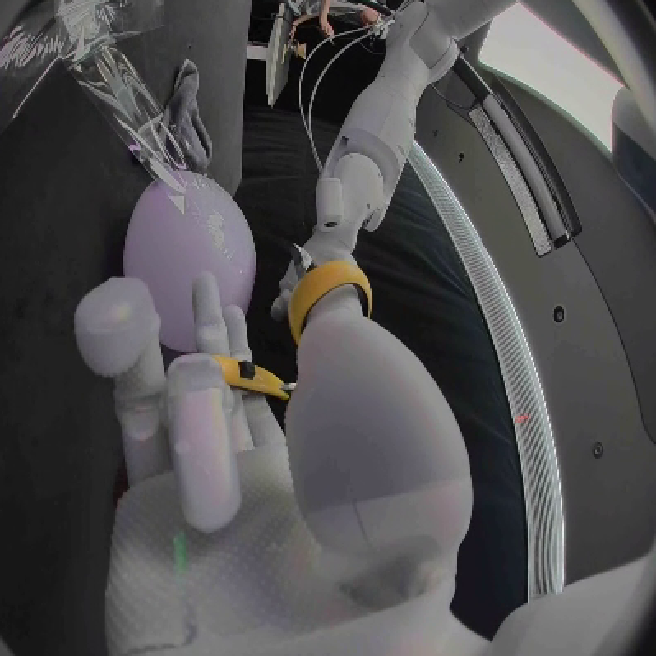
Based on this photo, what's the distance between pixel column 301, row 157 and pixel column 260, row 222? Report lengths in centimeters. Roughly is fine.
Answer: 82
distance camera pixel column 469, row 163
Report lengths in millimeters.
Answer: 1534
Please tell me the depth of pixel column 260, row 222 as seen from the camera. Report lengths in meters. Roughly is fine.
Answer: 1.08
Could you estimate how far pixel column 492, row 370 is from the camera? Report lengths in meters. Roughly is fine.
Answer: 1.27
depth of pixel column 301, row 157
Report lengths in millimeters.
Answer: 1563
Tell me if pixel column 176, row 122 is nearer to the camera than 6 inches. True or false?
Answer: False.
